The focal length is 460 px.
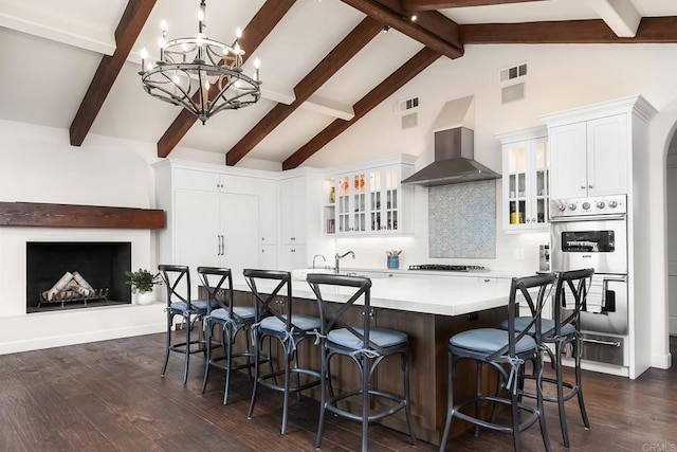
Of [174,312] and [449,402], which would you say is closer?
[449,402]

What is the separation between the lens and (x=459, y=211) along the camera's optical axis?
19.9 feet

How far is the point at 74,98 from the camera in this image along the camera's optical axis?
565cm

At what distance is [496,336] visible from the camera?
8.37ft

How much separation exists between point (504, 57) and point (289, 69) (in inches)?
107

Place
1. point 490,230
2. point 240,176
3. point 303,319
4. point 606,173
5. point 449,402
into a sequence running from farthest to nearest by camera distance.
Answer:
point 240,176, point 490,230, point 606,173, point 303,319, point 449,402

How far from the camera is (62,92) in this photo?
5.52 meters

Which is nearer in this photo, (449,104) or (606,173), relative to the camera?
(606,173)

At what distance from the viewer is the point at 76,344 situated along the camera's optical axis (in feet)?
18.5

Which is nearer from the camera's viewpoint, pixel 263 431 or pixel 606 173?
pixel 263 431

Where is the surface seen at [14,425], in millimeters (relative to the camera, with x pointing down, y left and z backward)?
(1336, 2178, -3094)

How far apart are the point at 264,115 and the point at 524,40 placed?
12.1ft

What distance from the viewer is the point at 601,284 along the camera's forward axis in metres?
4.18

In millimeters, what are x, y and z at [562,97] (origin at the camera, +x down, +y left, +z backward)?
(-1442, -2520, -5188)

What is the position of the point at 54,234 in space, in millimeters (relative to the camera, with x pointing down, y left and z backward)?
(108, 3611, -5855)

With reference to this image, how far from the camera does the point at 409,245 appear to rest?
21.7 feet

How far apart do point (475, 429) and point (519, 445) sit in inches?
22.8

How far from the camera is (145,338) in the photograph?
598 cm

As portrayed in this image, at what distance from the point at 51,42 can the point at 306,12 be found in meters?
2.74

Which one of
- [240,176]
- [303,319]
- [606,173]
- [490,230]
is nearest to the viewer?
[303,319]

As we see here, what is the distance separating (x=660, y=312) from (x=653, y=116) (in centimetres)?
190

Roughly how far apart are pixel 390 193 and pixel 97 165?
4.07m

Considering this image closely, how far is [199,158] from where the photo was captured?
7.41 meters
